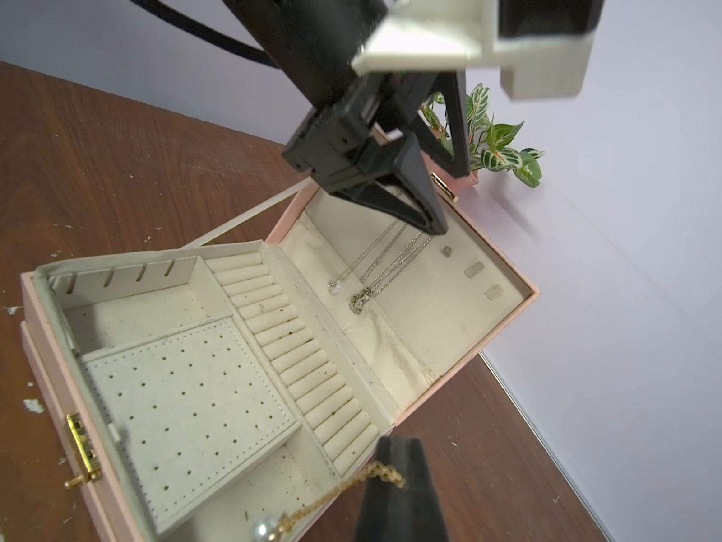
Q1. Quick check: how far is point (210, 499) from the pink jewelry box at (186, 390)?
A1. 66 millimeters

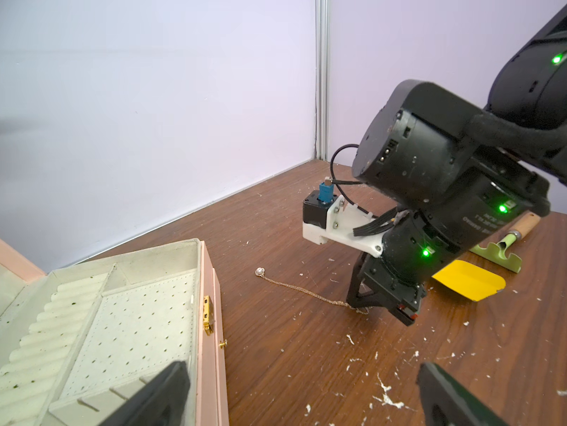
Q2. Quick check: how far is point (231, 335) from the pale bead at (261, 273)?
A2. 96 millimeters

